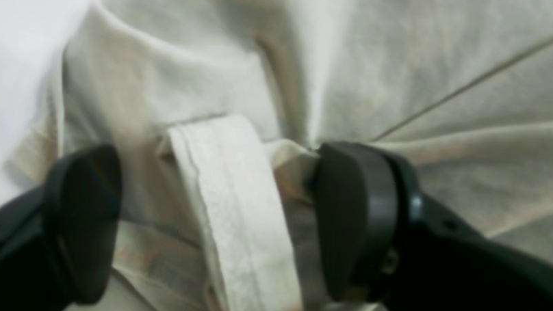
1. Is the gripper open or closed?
Open
2. Judge whether the spot @ [241, 242] lies more than 4.9 centimetres away from the camera.
Yes.
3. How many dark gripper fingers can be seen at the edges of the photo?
Two
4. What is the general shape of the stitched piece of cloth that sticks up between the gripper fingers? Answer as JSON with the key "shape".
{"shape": "long strip"}
